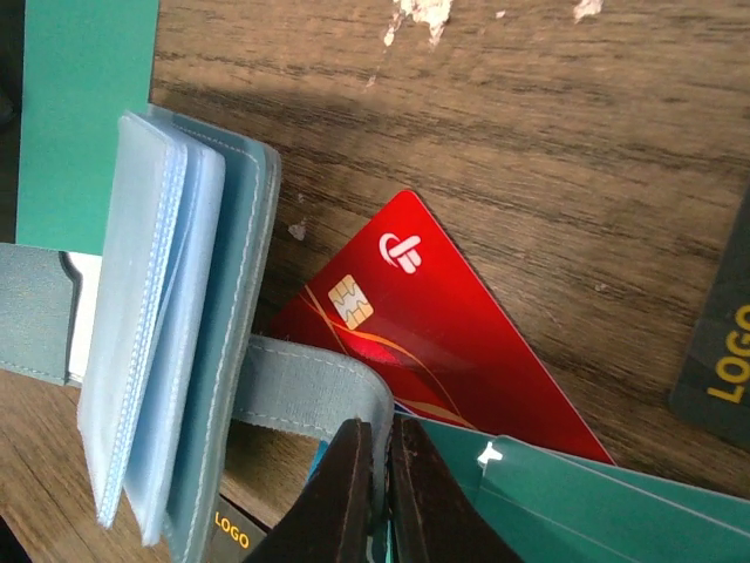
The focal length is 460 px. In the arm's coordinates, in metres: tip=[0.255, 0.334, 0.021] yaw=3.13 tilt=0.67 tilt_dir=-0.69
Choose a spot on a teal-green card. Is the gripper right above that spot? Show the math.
Teal-green card: at (87, 47)
Spot straight below the gripper: (380, 446)
Error right in the image ≈ -0.095 m
Error up in the image ≈ 0.102 m
Image right, in the arm's axes = (cos(yaw), sin(yaw)) = (cos(3.13), sin(3.13)) = (-1.000, 0.012)
Image up, in the arm's axes = (-sin(yaw), cos(yaw)) = (-0.012, -1.000)
Move = error right * image right + error up * image up = -0.095 * (-1.000, 0.012) + 0.102 * (-0.012, -1.000) = (0.094, -0.103) m
Goal = tip + move = (0.255, 0.334) + (0.094, -0.103) = (0.349, 0.231) m
Distance to move = sqrt(0.094^2 + (-0.103)^2) = 0.139 m
Lined up (within 0.02 m)? 0.139 >= 0.02, so no
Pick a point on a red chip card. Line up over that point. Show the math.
Red chip card: at (400, 304)
Spot straight below the gripper: (380, 446)
Error right in the image ≈ 0.001 m
Error up in the image ≈ 0.029 m
Image right, in the arm's axes = (cos(yaw), sin(yaw)) = (cos(3.13), sin(3.13)) = (-1.000, 0.012)
Image up, in the arm's axes = (-sin(yaw), cos(yaw)) = (-0.012, -1.000)
Move = error right * image right + error up * image up = 0.001 * (-1.000, 0.012) + 0.029 * (-0.012, -1.000) = (-0.001, -0.029) m
Goal = tip + move = (0.255, 0.334) + (-0.001, -0.029) = (0.254, 0.305) m
Distance to move = sqrt((-0.001)^2 + (-0.029)^2) = 0.029 m
Already lined up (within 0.02 m)? 0.029 >= 0.02, so no
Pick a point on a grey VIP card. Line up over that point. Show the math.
Grey VIP card: at (709, 398)
Spot straight below the gripper: (380, 446)
Error right in the image ≈ 0.056 m
Error up in the image ≈ 0.017 m
Image right, in the arm's axes = (cos(yaw), sin(yaw)) = (cos(3.13), sin(3.13)) = (-1.000, 0.012)
Image up, in the arm's axes = (-sin(yaw), cos(yaw)) = (-0.012, -1.000)
Move = error right * image right + error up * image up = 0.056 * (-1.000, 0.012) + 0.017 * (-0.012, -1.000) = (-0.056, -0.016) m
Goal = tip + move = (0.255, 0.334) + (-0.056, -0.016) = (0.199, 0.318) m
Distance to move = sqrt((-0.056)^2 + (-0.016)^2) = 0.058 m
Already lined up (within 0.02 m)? 0.058 >= 0.02, so no
